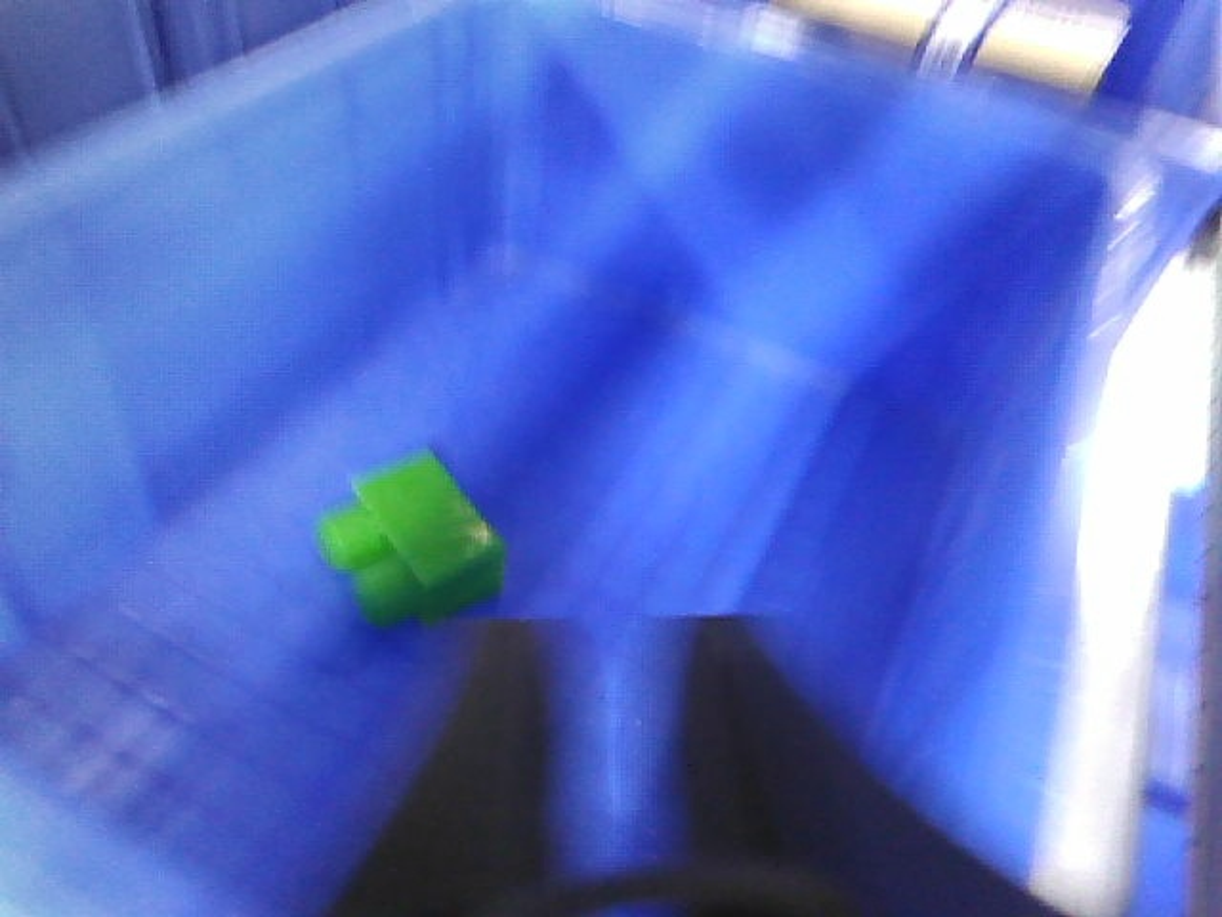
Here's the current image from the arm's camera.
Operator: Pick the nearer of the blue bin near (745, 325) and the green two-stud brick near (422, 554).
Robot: The green two-stud brick
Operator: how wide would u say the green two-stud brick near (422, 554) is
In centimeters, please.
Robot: 5.7 centimeters
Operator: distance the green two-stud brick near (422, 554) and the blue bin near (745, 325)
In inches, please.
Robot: 10.3 inches
